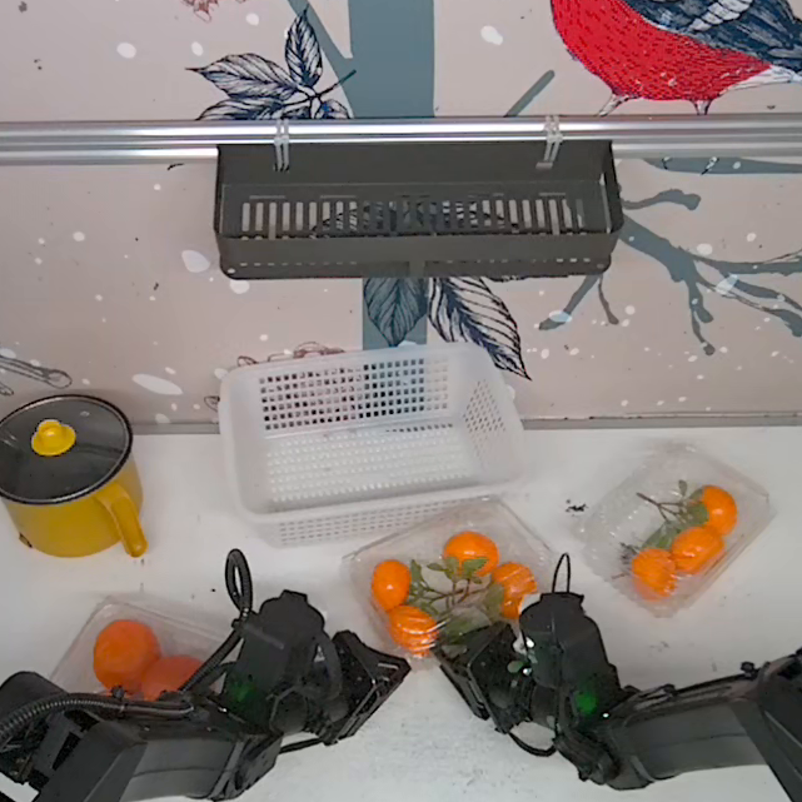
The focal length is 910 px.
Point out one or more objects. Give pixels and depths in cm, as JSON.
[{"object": "black hanging wire shelf", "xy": [280, 215], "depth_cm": 95.6}]
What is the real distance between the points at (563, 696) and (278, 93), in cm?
66.6
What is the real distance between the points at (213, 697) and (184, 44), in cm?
63.6
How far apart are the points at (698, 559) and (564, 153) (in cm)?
45.5
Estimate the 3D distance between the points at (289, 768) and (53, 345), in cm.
62.4
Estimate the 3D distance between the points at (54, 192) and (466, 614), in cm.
66.4
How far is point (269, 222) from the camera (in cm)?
95.0
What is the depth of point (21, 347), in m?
1.18
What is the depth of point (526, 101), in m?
0.96
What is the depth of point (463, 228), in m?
1.07
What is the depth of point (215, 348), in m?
1.19
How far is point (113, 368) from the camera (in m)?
1.21
